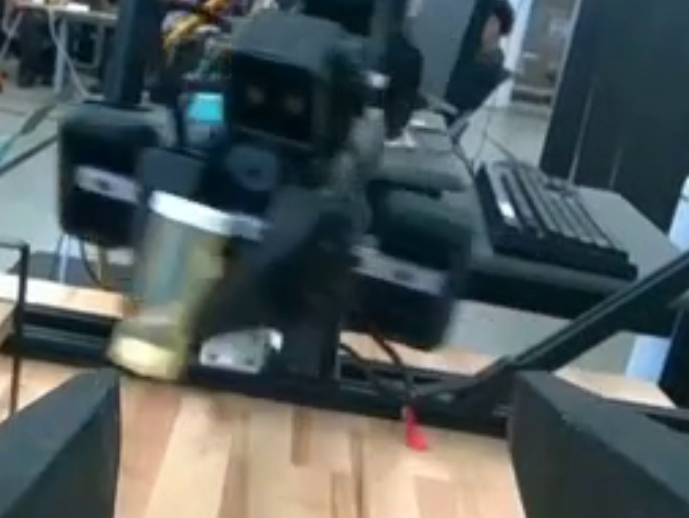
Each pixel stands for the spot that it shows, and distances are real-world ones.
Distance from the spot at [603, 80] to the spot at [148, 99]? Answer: About 128.7 in.
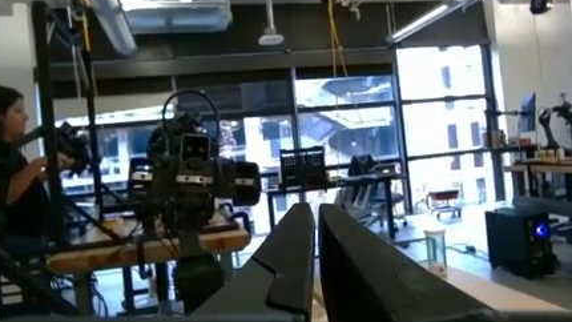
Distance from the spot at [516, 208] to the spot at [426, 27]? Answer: About 97.4 in.
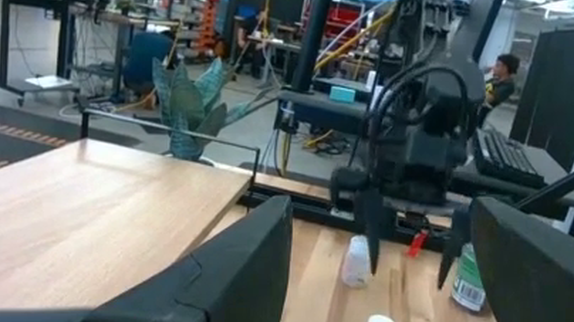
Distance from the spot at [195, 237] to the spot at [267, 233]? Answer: About 19.4 in.
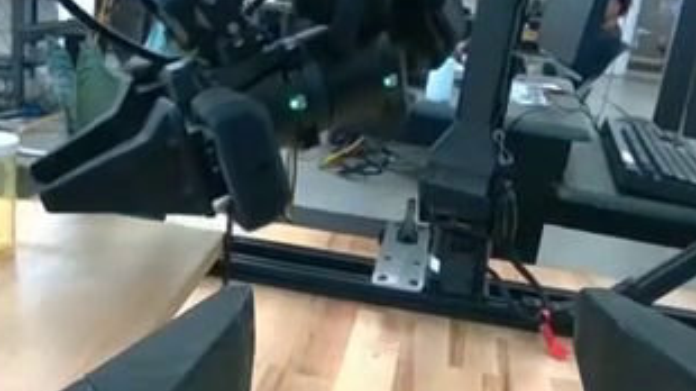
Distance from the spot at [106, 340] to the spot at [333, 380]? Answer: About 11.4 in.
